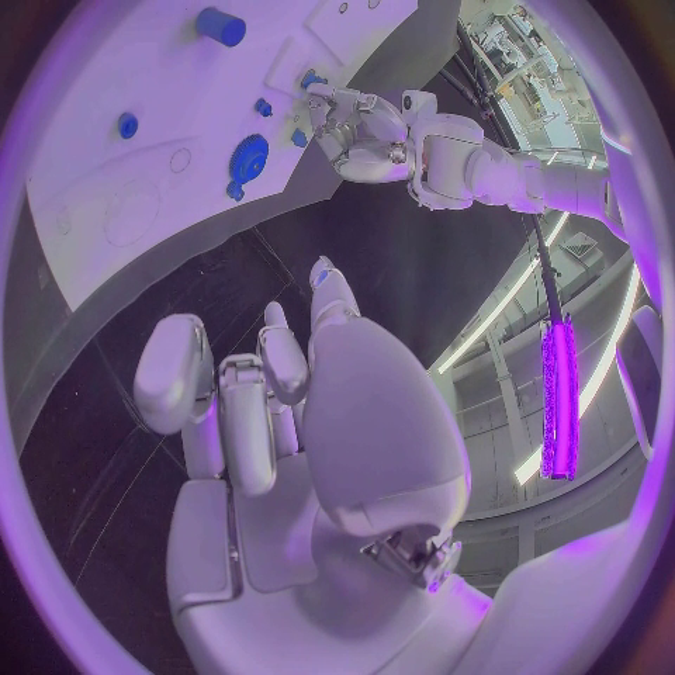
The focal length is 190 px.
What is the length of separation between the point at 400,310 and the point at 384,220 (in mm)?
445

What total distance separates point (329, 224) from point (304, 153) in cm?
63.9

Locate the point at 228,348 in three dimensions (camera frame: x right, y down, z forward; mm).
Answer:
(-451, 37, 767)

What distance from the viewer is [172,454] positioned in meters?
0.474

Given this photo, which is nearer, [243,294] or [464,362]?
[243,294]

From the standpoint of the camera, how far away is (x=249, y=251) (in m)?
0.857

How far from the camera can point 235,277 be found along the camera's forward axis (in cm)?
80.4

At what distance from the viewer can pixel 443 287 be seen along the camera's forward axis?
1.028 m

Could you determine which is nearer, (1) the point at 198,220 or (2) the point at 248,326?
(1) the point at 198,220

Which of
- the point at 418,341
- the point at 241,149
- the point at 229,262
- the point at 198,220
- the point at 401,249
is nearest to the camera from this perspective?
the point at 241,149

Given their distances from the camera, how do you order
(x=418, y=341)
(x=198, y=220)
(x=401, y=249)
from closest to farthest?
(x=198, y=220) → (x=401, y=249) → (x=418, y=341)

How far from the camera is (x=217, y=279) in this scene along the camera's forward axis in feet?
2.432

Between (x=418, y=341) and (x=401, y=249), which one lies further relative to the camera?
(x=418, y=341)

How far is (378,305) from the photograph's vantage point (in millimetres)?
1118

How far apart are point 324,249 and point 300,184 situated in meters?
0.576

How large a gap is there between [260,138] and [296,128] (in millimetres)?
85

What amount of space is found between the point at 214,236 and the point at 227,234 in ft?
0.124

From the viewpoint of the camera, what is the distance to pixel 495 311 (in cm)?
178.8

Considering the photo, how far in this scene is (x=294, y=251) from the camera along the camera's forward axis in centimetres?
99.2

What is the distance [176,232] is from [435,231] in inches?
43.57

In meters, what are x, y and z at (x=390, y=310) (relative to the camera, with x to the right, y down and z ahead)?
(0.364, -0.135, 1.124)

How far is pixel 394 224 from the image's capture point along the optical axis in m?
0.902

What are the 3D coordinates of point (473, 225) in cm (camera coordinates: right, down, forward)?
(81.9, -51.6, 83.7)
